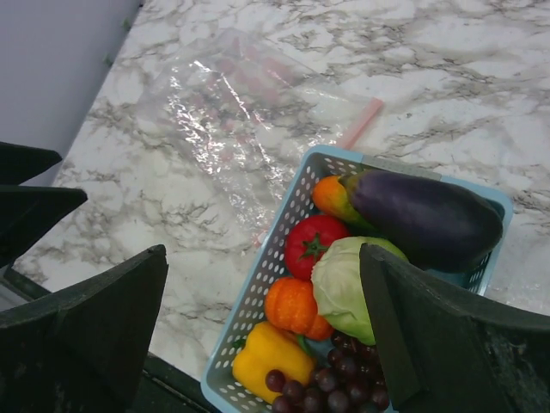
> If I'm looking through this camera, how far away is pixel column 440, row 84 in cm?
About 43.9cm.
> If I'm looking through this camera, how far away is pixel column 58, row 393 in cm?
About 7.4cm.
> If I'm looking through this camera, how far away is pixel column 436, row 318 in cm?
About 8.1cm.
